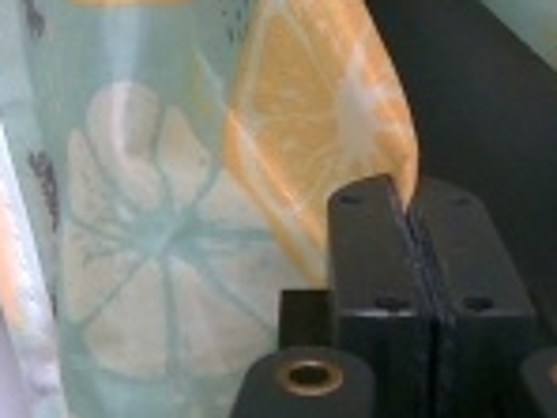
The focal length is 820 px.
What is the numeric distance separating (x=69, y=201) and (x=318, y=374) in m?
0.10

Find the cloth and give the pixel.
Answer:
[152,118]

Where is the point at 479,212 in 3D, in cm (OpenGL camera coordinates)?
(2.4, 0.0, -9.6)

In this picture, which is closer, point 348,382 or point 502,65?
point 348,382

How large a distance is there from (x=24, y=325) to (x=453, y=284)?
89 millimetres

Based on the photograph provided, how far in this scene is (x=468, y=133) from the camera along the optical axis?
0.414ft

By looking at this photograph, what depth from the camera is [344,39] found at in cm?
11.5

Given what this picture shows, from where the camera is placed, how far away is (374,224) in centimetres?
9.4

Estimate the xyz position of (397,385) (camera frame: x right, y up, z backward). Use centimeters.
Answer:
(1.2, -1.7, -7.9)

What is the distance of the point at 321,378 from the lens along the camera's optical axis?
2.86 inches

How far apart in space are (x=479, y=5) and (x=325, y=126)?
46 mm

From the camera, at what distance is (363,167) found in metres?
0.12

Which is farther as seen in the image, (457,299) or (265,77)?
(265,77)

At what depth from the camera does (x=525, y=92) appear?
13.0 centimetres

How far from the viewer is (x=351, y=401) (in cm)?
6.7

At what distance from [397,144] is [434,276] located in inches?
1.08

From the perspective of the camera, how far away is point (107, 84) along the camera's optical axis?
15.5 centimetres
